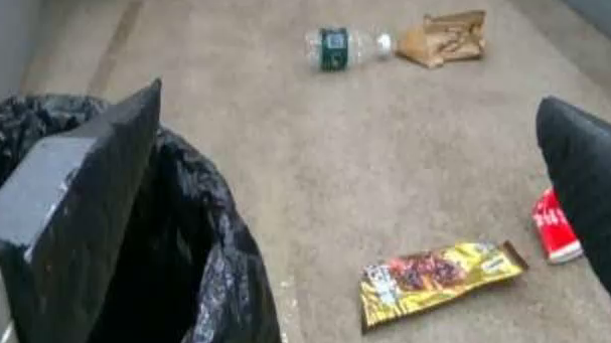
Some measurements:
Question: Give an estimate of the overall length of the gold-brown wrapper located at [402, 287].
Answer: 7.7 inches.

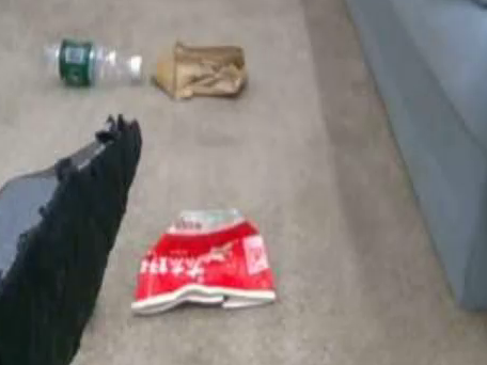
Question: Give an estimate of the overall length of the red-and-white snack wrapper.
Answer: 6.1 inches.

